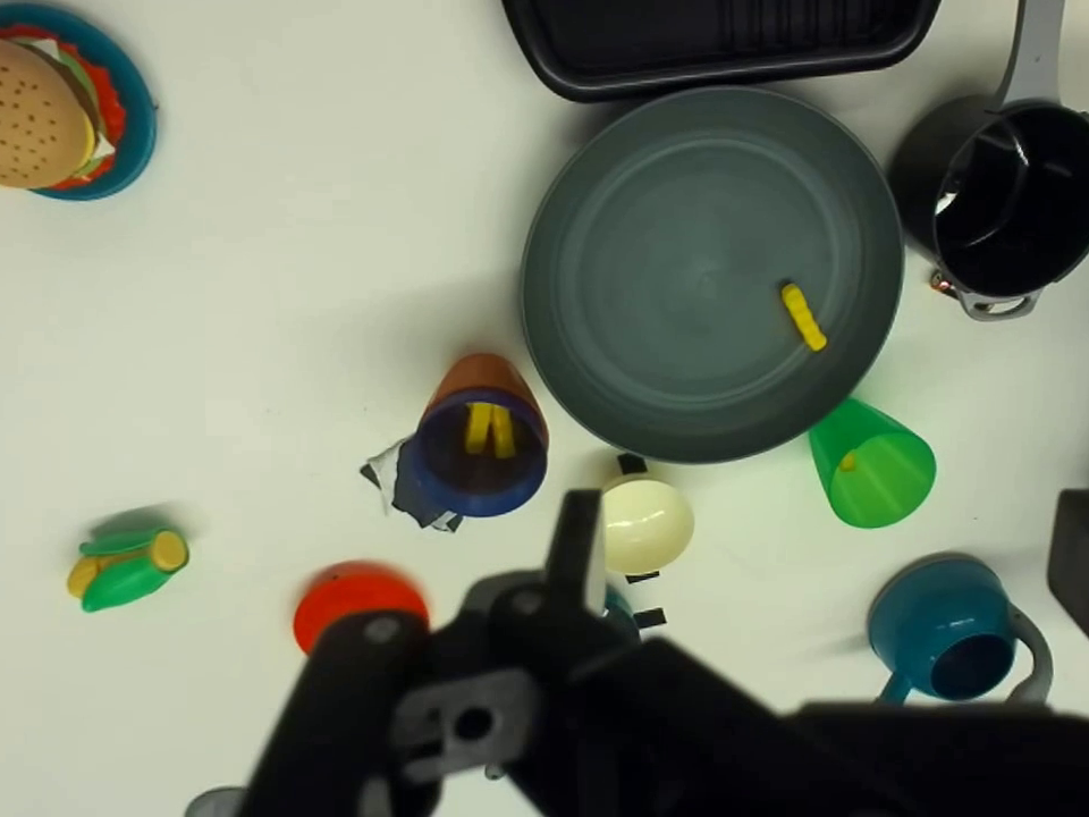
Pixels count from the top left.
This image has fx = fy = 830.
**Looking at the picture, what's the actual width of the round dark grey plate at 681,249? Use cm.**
24.6 cm

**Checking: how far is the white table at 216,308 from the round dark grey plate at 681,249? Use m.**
0.290 m

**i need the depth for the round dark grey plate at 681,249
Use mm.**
541 mm

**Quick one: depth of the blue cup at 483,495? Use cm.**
49.1 cm

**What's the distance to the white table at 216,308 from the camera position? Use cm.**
50.9 cm

